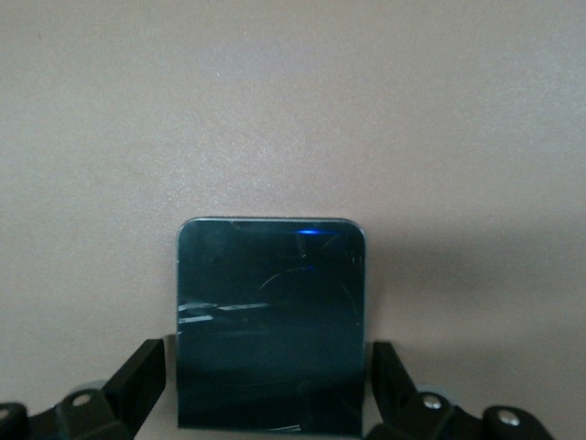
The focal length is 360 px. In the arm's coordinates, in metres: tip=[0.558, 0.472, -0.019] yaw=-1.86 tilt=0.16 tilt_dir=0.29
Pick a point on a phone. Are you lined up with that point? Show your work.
Phone: at (269, 316)
Where the gripper would land: (271, 350)
Offset right in the picture ≈ 0.004 m
Offset up in the picture ≈ 0.023 m
Picture right, in the arm's axes = (cos(yaw), sin(yaw)) = (cos(-1.86), sin(-1.86)) = (-0.285, -0.958)
Picture up, in the arm's axes = (-sin(yaw), cos(yaw)) = (0.958, -0.285)
Move = offset right × picture right + offset up × picture up = 0.004 × (-0.285, -0.958) + 0.023 × (0.958, -0.285) = (0.021, -0.010) m
Target = tip + move = (0.558, 0.472) + (0.021, -0.010) = (0.579, 0.462) m
Distance to move = √(0.021² + (-0.010)²) = 0.023 m
Lined up (within 0.02 m)? 0.023 ≥ 0.02, so no
